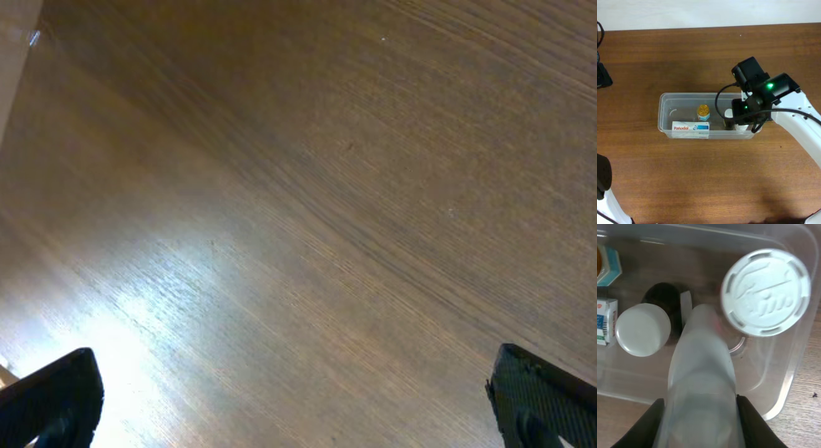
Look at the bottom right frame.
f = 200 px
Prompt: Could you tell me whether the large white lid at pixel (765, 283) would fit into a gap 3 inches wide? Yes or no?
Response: Yes

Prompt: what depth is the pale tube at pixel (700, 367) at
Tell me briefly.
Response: About 3.6 inches.

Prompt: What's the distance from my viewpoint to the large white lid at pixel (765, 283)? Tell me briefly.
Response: Looks like 3.1 inches.

